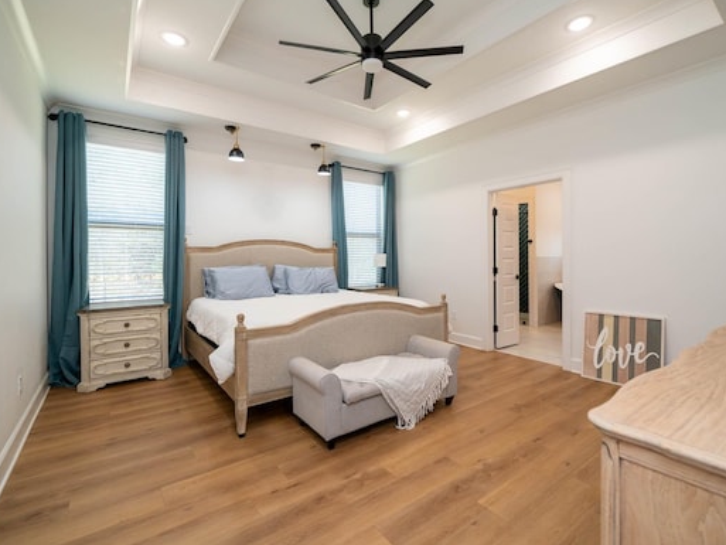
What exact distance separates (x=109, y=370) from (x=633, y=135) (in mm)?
5232

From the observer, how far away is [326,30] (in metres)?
3.08

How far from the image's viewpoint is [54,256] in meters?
3.61

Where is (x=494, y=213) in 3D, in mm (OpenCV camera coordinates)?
(1699, -768, 4480)

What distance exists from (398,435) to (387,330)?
862 millimetres

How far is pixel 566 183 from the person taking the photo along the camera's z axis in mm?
3566

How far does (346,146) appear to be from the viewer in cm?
479

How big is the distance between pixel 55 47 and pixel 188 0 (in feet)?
3.24

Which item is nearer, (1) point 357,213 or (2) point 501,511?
(2) point 501,511

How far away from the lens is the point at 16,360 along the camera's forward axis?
2475 mm

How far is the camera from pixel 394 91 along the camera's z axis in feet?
12.9

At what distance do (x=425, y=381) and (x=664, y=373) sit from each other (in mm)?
1714

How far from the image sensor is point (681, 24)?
2.30 m

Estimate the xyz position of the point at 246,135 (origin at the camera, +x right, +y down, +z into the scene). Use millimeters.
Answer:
(-1395, -1689, 4485)

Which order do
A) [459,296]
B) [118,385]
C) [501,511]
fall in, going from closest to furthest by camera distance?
[501,511], [118,385], [459,296]

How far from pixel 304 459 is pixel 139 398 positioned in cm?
188

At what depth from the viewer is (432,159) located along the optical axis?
5.19 m

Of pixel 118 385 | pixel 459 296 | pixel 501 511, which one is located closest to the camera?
pixel 501 511

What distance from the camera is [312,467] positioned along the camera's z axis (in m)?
2.14

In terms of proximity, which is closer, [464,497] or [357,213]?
[464,497]

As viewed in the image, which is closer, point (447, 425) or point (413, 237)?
point (447, 425)

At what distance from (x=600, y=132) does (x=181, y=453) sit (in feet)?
14.2

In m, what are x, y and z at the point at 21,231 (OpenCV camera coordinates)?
(-2.34, -0.29, 2.68)
